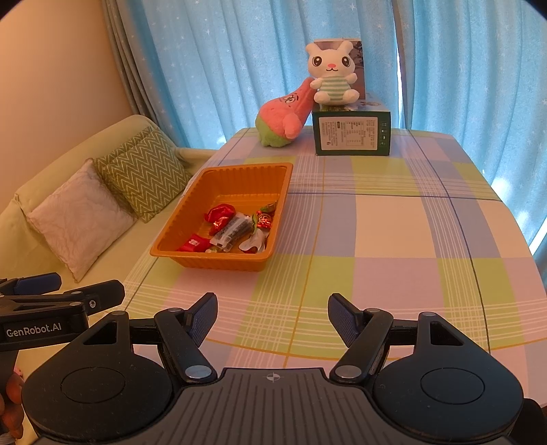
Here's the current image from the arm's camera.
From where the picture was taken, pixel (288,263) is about four hundred twenty-six millimetres away.
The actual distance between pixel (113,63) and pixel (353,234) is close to one thousand eight hundred eighteen millimetres.
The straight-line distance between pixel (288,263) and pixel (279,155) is three hundred ninety-seven millimetres.
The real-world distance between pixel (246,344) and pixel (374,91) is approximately eight hundred fifty-nine millimetres.
